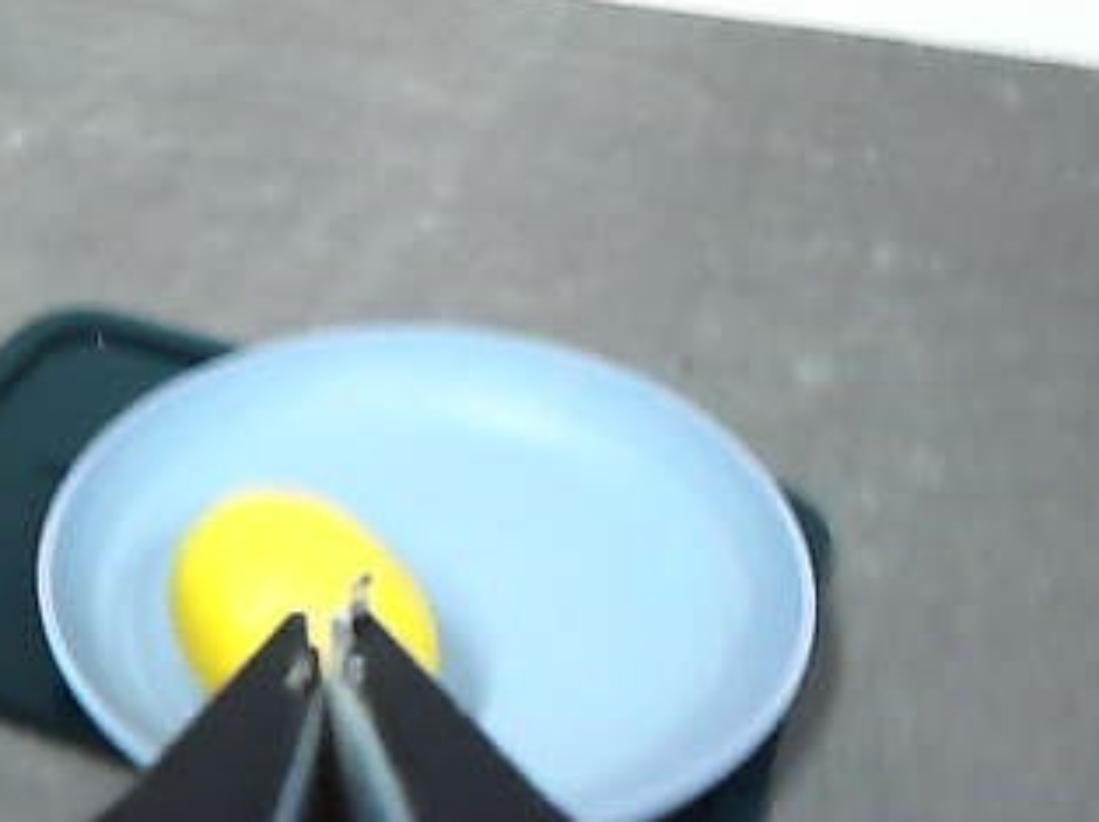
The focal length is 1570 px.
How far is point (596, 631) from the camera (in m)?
0.419
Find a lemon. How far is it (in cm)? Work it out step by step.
Location: (274, 554)
Endpoints: (169, 596), (409, 574)
Size in the image = √((409 − 169)² + (596 − 574)²) = 241 px
Real size ≈ 5.8 cm
Depth = focal length × real size ÷ size in the image = 1570 × 5.8 ÷ 241 = 37.8 cm
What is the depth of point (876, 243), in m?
0.592
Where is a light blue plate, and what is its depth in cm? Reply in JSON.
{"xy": [600, 543], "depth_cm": 44.3}
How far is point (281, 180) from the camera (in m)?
0.633
